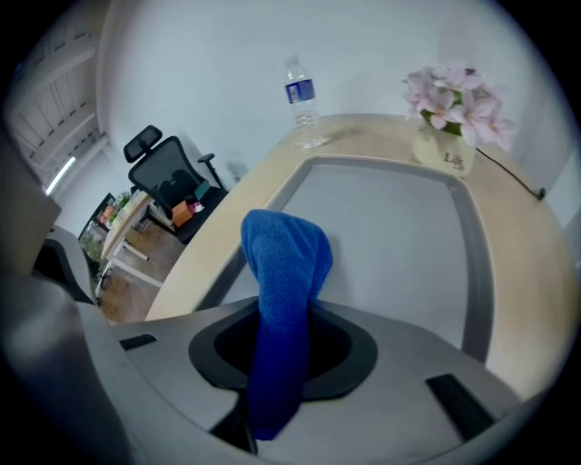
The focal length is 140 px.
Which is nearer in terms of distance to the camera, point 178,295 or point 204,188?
point 178,295

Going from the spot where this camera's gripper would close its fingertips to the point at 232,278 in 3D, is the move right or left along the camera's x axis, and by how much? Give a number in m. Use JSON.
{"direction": "left", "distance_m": 0.056}

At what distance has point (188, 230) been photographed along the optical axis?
0.817 metres

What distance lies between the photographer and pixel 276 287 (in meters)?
0.084

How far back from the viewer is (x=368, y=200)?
0.156 m

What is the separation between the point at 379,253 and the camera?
0.116 meters

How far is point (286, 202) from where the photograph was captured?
192 millimetres

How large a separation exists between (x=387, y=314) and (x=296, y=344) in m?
0.077

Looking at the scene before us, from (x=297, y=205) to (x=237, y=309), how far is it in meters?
0.145

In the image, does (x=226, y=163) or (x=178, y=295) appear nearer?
(x=178, y=295)

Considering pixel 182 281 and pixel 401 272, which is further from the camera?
pixel 182 281

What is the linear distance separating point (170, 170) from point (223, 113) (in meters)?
0.642

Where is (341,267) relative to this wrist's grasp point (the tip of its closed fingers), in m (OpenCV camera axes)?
(0.056, -0.020, 0.014)

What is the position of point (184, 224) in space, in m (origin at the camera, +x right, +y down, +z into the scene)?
(-0.777, -0.054, 0.868)

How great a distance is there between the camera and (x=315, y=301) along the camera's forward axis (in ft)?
0.288

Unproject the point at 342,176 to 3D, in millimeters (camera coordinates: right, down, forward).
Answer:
(82, -86, 195)

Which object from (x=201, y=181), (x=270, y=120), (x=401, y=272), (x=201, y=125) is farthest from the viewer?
(x=201, y=181)

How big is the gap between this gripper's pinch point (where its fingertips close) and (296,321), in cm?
3.4

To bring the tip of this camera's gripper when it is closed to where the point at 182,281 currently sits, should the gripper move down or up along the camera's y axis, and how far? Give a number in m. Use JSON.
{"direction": "down", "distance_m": 0.028}

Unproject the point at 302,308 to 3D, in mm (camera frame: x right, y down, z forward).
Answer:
(9, 49, 81)

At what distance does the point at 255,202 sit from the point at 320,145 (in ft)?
0.779

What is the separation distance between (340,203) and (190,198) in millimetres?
1284

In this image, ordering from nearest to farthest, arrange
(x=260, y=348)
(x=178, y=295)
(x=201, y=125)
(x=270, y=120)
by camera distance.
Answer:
(x=260, y=348) < (x=178, y=295) < (x=270, y=120) < (x=201, y=125)

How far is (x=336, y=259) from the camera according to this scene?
0.127m

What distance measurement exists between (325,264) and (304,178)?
0.156 m

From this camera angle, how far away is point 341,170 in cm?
20.5

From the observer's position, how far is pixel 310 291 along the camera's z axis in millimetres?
97
